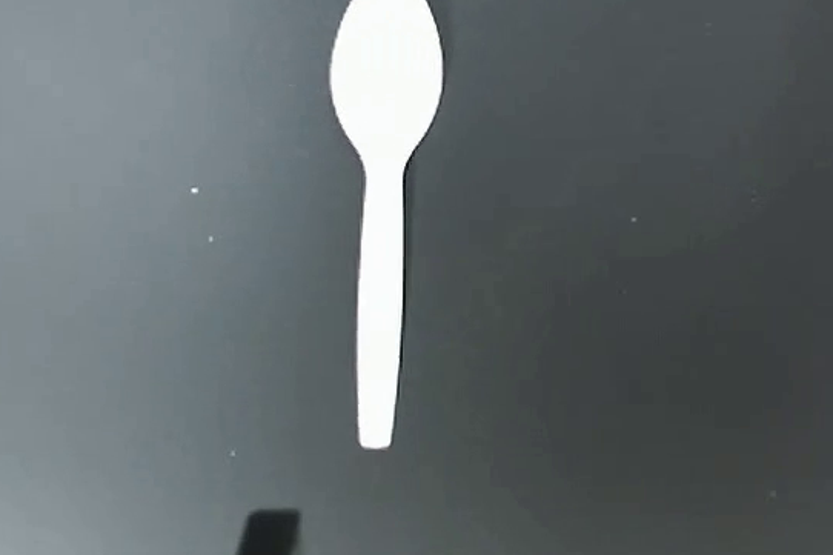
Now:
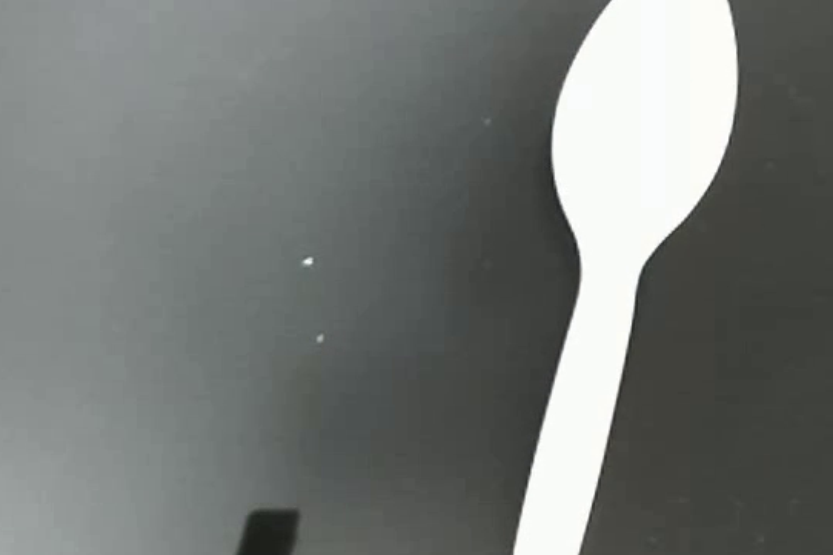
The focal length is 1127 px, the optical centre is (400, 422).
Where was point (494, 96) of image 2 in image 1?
[291, 66]
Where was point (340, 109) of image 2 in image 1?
[195, 87]
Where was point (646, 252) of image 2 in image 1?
[405, 156]
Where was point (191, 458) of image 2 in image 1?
[136, 325]
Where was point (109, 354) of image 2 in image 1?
[73, 263]
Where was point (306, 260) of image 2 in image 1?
[190, 186]
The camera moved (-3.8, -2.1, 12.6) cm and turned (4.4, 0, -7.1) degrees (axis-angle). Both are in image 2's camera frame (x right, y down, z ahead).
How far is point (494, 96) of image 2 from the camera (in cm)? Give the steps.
In image 1: (291, 66)
Lens distortion: small
Without the rotation = (291, 66) rotated by (-4.4, 0, 7.1) degrees = (332, 148)
Shift in x = 332 - 494 = -162 px
Pixels from centre = 332 - 400 = -68 px
Depth = (focal length * move right - pixels from centre * move ahead) / shift = (1127 * (-3.8) - (-68) * 12.6) / (-162) = (-4282.6 - (-856.8)) / (-162) = -3425.8 / (-162) = 21.1 cm
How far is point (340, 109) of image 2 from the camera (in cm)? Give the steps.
In image 1: (195, 87)
Lens distortion: small
Without the rotation = (195, 87) rotated by (-4.4, 0, 7.1) degrees = (236, 157)
Shift in x = 236 - 340 = -104 px
Pixels from centre = 236 - 400 = -164 px
Depth = (focal length * move right - pixels from centre * move ahead) / shift = (1127 * (-3.8) - (-164) * 12.6) / (-104) = (-4282.6 - (-2066.4)) / (-104) = -2216.2 / (-104) = 21.3 cm
